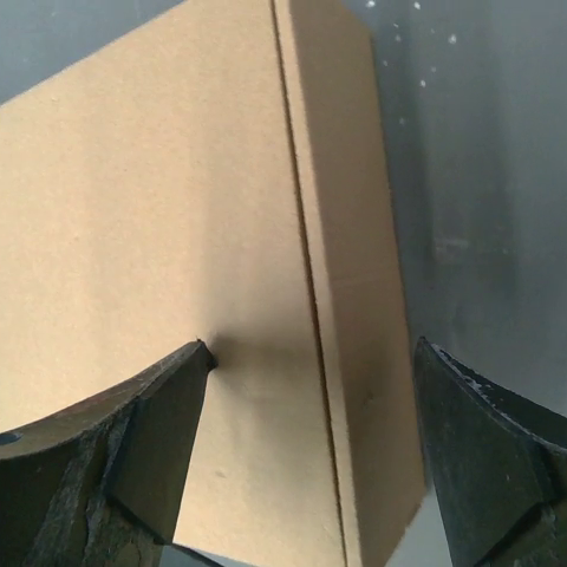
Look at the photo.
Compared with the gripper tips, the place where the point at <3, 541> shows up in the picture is lower.
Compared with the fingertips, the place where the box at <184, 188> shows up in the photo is higher.
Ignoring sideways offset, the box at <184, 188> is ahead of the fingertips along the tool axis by 38 mm.
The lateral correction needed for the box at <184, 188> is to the left.
